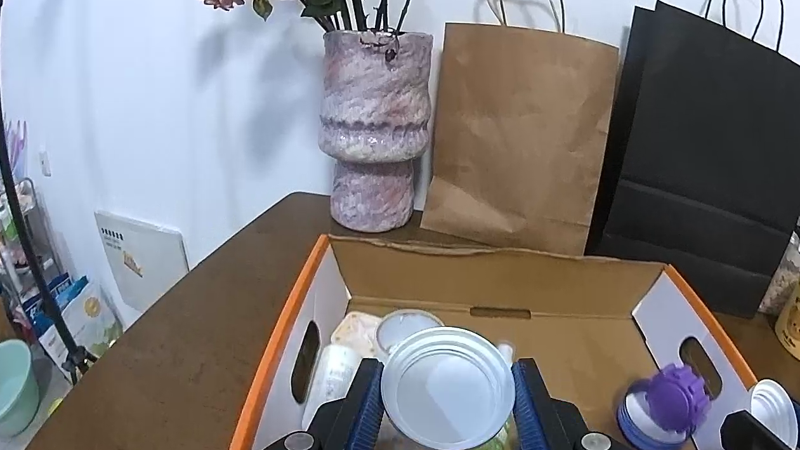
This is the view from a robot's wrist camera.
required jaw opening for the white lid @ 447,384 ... 40 millimeters
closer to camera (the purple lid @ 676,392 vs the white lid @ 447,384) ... The white lid
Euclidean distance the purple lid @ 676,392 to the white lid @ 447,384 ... 211 millimeters
